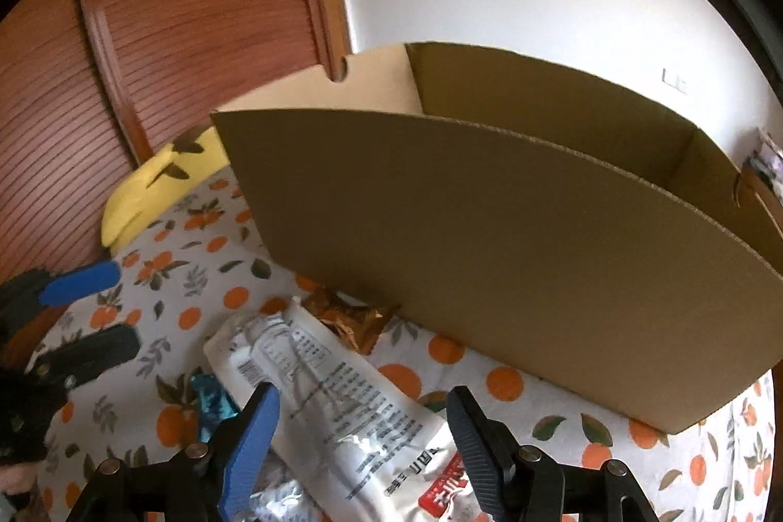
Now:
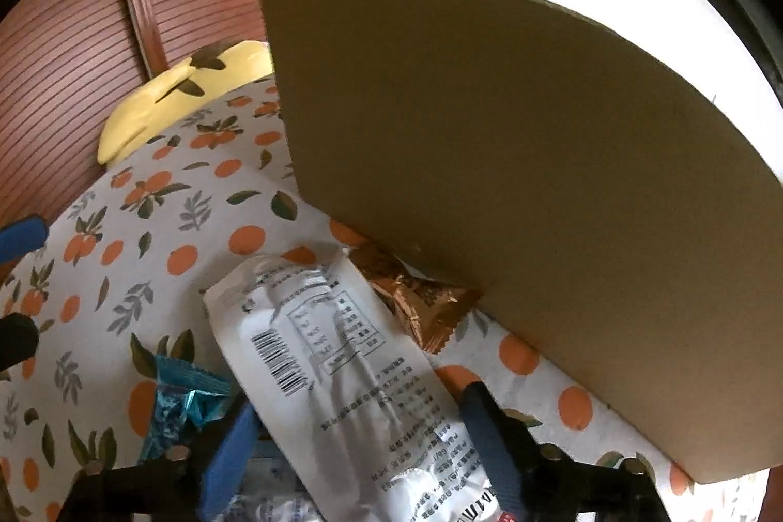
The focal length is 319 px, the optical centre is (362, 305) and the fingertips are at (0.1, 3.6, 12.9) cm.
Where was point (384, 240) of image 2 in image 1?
[333, 283]
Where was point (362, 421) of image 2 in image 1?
[314, 406]
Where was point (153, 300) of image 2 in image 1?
[170, 349]
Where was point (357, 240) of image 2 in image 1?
[313, 286]
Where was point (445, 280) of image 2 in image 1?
[374, 303]
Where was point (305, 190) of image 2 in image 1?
[274, 256]
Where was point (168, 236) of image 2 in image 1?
[176, 302]
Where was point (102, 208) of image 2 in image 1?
[118, 285]
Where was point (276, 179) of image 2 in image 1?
[254, 248]
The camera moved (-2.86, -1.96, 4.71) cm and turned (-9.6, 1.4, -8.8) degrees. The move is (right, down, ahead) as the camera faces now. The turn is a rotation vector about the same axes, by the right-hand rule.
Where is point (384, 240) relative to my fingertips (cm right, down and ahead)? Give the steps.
In image 1: (333, 283)
Lens distortion: small
Without the rotation = (333, 283) rotated by (9.6, -1.4, 8.8) degrees = (332, 223)
Parallax in x = 332 - 384 = -52 px
Pixels from centre = 332 - 362 = -30 px
Depth = (focal length × move right - pixels from centre × move ahead) / parallax = (319 × (-2.86) - (-30) × 4.71) / (-52) = (-912.34 - (-141.3)) / (-52) = -771.04 / (-52) = 14.8 cm
Right of the camera = (x - centre x) × depth / focal length = (384 - 362) × 14.8 / 319 = 1.0 cm
Down from the camera = (y - centre y) × depth / focal length = (240 - 305) × 14.8 / 319 = -3.0 cm
From the fingertips = (right, down, depth) - fingertips = (1.0, -3.0, 14.8) - (0.1, 3.6, 12.9) = (0.9, -6.6, 1.9) cm
Between the fingers? no
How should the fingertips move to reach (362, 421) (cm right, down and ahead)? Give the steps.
In image 1: (314, 406)
Lens distortion: small
Without the rotation = (314, 406) rotated by (9.6, -1.4, 8.8) degrees = (297, 341)
Parallax in y = 341 - 421 = -80 px
Pixels from centre = 341 - 305 = 36 px
Depth = (focal length × move down - pixels from centre × move ahead) / parallax = (319 × (-1.96) - 36 × 4.71) / (-80) = (-625.24 - 169.56) / (-80) = -794.8 / (-80) = 9.9 cm
Right of the camera ≈ 0.0 cm
Down from the camera ≈ 3.8 cm
From the fingertips = (right, down, depth) - fingertips = (0.0, 3.8, 9.9) - (0.1, 3.6, 12.9) = (-0.1, 0.2, -3.0) cm
Between the fingers? maybe
